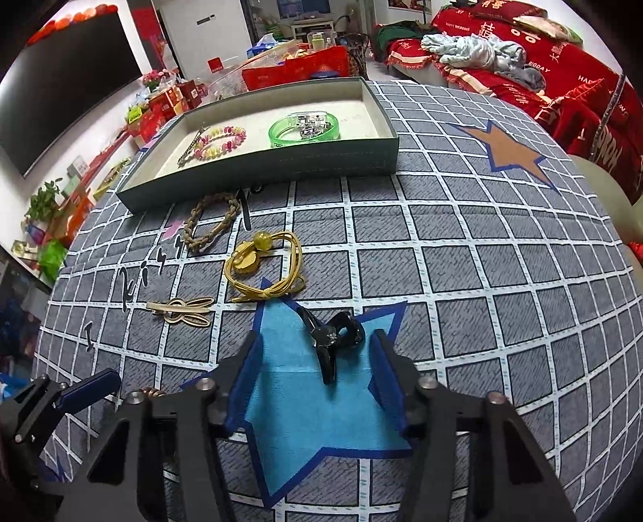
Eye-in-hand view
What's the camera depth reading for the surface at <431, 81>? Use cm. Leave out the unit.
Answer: 111.5
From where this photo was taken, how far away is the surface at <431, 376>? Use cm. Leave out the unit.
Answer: 11.1
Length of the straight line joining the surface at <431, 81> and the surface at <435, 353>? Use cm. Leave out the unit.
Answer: 179.6
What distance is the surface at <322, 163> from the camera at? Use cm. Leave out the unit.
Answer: 18.4
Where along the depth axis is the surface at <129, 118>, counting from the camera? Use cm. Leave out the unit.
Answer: 155.8
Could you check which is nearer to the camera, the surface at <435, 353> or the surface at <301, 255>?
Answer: surface at <435, 353>
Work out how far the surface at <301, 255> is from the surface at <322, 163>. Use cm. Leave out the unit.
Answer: 8.7
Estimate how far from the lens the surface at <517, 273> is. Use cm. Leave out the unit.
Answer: 13.0
